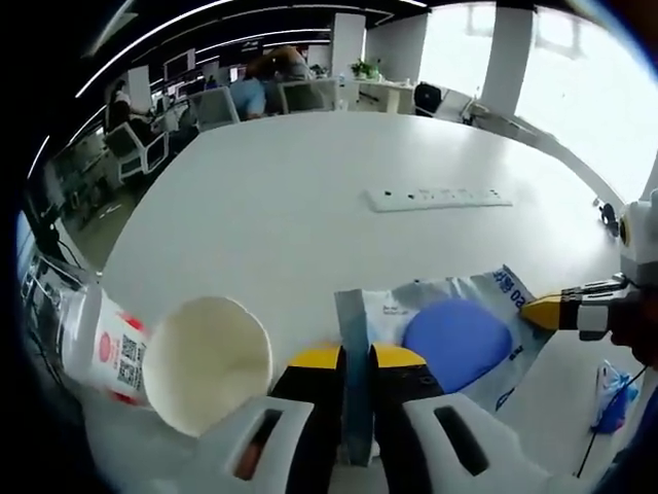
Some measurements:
Which of the spot at (484, 95) and the spot at (331, 214) is at the greater distance from the camera?
Options: the spot at (484, 95) | the spot at (331, 214)
Answer: the spot at (484, 95)
Which of the spot at (245, 197) and the spot at (528, 288) is at the greater distance from the camera?
Options: the spot at (245, 197) | the spot at (528, 288)
Answer: the spot at (245, 197)
Which of the spot at (311, 222) and the spot at (290, 93) is at the greater distance from the camera?
Options: the spot at (290, 93) | the spot at (311, 222)
Answer: the spot at (290, 93)
What's the range from the camera to the spot at (293, 210)?
Options: 13 cm | 26 cm | 105 cm | 53 cm
Answer: 26 cm
